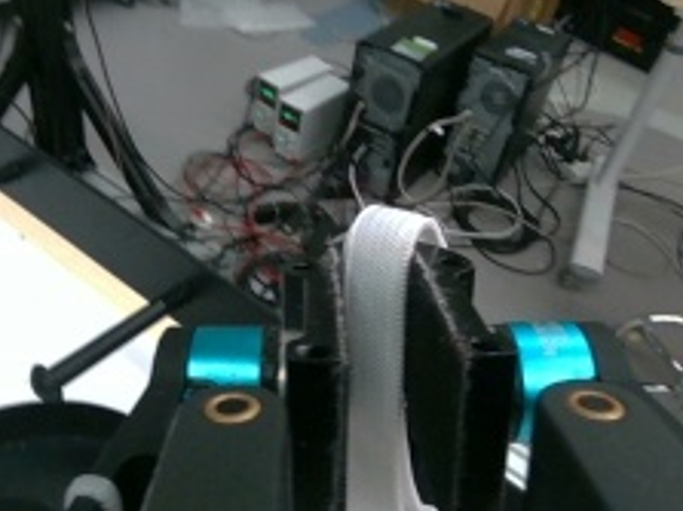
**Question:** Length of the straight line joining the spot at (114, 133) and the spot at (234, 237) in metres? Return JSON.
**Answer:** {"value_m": 0.33}

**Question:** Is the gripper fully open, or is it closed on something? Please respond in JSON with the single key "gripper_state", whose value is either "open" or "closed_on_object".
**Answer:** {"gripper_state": "closed_on_object"}

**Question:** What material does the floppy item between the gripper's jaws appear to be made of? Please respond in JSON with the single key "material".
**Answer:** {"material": "woven fabric"}

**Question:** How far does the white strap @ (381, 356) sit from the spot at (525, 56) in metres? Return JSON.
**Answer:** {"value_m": 1.63}

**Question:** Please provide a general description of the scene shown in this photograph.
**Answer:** A black gripper with bright blue cylindrical parts holds a looped white strap in the foreground. Behind it, on a grey floor, stand two dark computer towers and two pale boxes with green displays, surrounded by a tangle of red, black and light-coloured cables. Part of a pale surface with a wooden-coloured edge and a black border is visible on the left.

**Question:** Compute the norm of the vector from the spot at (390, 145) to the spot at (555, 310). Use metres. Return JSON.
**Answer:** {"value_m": 0.52}

